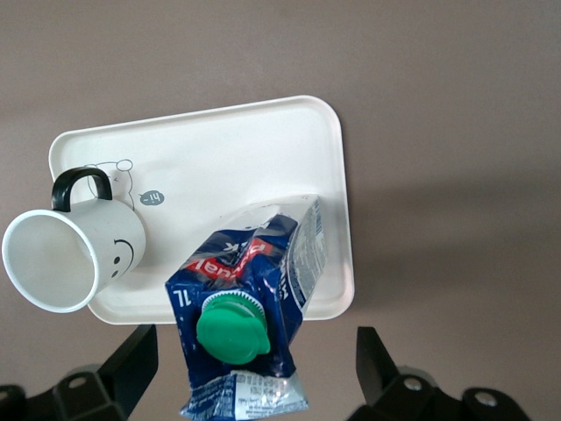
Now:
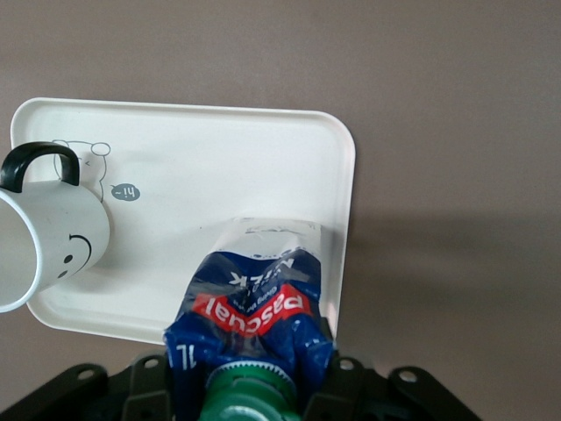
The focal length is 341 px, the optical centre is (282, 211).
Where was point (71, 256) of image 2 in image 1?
[118, 258]
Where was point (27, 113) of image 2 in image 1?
[59, 147]
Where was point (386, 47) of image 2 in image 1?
[350, 27]
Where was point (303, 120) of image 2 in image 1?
[290, 106]
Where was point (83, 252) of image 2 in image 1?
[127, 253]
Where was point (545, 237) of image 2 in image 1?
[526, 167]
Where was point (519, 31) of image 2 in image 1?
out of view
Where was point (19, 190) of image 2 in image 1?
[69, 210]
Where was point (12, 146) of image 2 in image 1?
[53, 177]
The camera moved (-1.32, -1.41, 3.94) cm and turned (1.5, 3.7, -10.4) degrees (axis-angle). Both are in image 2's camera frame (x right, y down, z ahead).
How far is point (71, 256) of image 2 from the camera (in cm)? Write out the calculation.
Same point in image 1: (118, 258)
Lens distortion: small
With the camera's turn undone = (118, 258) rotated by (-1.5, -3.7, 10.4) degrees = (83, 235)
Disparity in y = 235 - 256 = -21 px
Pixels from centre = 235 - 211 = 24 px
Depth = (focal length * move down - pixels from centre * move ahead) / disparity = (341 * (-1.41) - 24 * 3.94) / (-21) = (-480.81 - 94.56) / (-21) = -575.37 / (-21) = 27.4 cm
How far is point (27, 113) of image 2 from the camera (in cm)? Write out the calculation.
Same point in image 1: (59, 147)
Lens distortion: small
With the camera's turn undone = (59, 147) rotated by (-1.5, -3.7, 10.4) degrees = (43, 111)
Disparity in x = 43 - 27 = 16 px
Pixels from centre = 43 - 282 = -239 px
Depth = (focal length * move right - pixels from centre * move ahead) / disparity = (341 * (-1.32) - (-239) * 3.94) / 16 = (-450.12 - (-941.66)) / 16 = 491.54 / 16 = 30.7 cm
